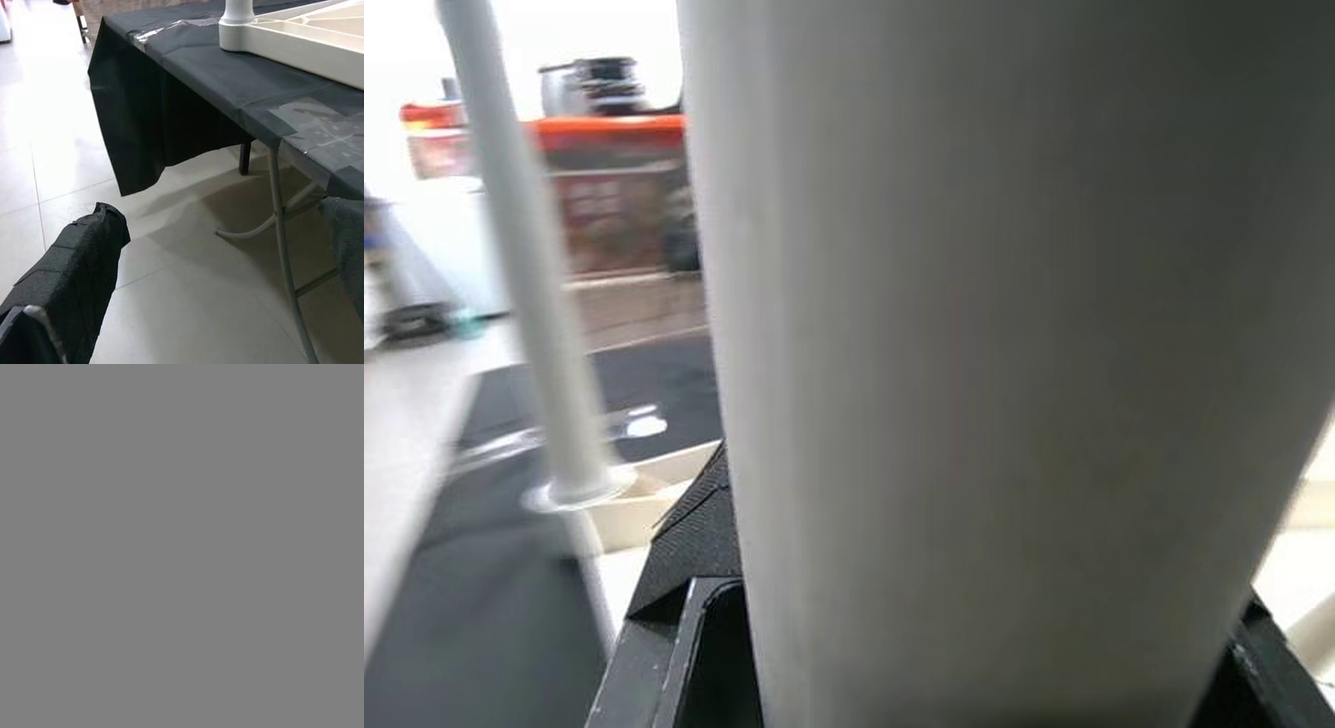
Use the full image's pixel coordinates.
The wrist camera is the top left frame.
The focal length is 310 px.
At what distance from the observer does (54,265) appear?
7.2 cm

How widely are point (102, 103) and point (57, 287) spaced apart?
0.850 m

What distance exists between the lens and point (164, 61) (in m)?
0.476

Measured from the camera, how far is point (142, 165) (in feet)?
3.373

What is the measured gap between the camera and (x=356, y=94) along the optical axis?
1.027 feet

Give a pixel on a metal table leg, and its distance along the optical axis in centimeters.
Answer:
(281,219), 67.8 centimeters

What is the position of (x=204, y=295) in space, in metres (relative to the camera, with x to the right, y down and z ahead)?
(0.068, 0.335, 0.910)

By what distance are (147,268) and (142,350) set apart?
256mm

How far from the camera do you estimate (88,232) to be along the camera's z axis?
0.084m

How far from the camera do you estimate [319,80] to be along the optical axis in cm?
35.0

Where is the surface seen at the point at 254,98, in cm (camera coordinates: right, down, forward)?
(7.8, -8.8, 32.4)

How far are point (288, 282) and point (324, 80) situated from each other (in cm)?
54.4

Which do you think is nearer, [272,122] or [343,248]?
[343,248]

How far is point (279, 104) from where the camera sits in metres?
0.309

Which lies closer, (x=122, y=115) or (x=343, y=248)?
(x=343, y=248)

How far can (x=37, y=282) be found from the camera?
0.068m

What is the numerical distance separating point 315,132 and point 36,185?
138.3cm

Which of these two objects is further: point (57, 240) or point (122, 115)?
point (122, 115)
